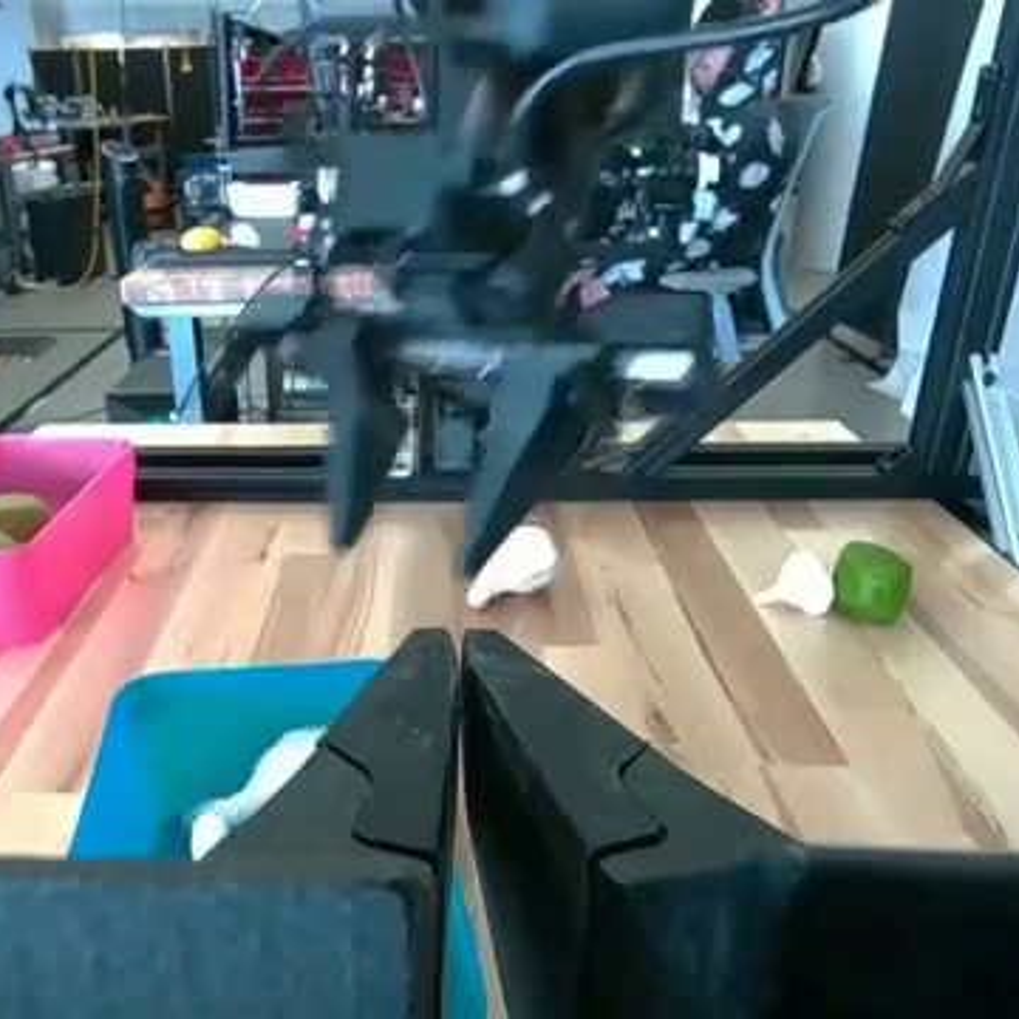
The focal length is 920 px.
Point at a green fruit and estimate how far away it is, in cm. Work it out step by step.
Position in the image: (873, 576)
Edges: (866, 622), (877, 546)
Apparent span = √((877 − 866)² + (622 − 546)²) = 77 px
Real span ≈ 4.4 cm
Depth = focal length × real span ÷ apparent span = 920 × 4.4 ÷ 77 = 52.6 cm
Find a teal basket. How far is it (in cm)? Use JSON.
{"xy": [199, 720], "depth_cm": 39.3}
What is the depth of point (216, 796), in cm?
40.5
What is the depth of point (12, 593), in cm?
51.1
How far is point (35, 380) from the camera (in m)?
4.037
